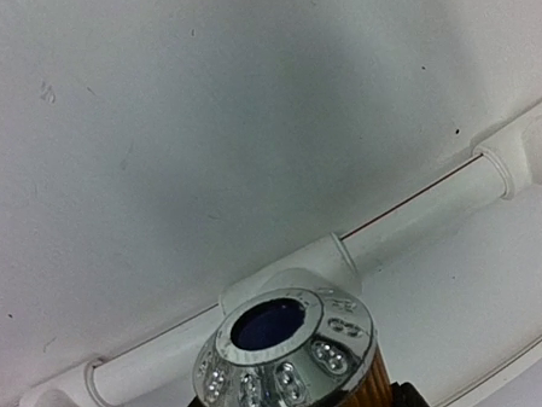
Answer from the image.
The z-distance from the camera to the point at 541,134 is 6.5 in.
Between the point at 121,321 and the point at 217,151, the distance is 4.3 in.
The point at 360,17 sits deeper in the scene than the point at 228,394, by 2.8 in.
